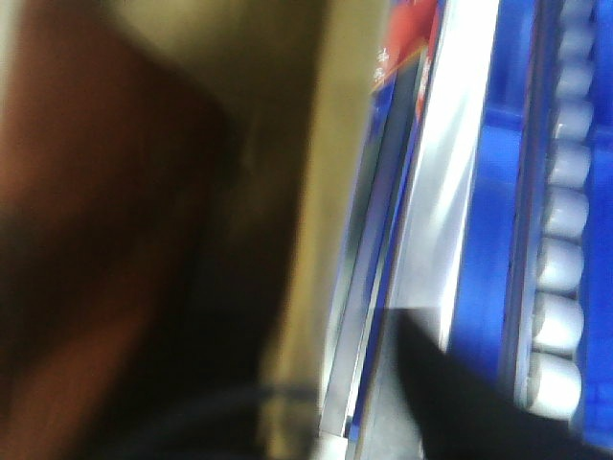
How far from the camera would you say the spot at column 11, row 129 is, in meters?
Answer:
0.094 m.
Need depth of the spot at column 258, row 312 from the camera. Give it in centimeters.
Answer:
15.6 cm.
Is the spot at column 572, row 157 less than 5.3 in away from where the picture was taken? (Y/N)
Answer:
N.
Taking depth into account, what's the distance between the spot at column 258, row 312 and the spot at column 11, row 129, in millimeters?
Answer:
90 mm.
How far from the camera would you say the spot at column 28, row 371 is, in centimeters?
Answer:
10.6 cm.
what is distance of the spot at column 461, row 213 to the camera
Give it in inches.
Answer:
10.8 in.
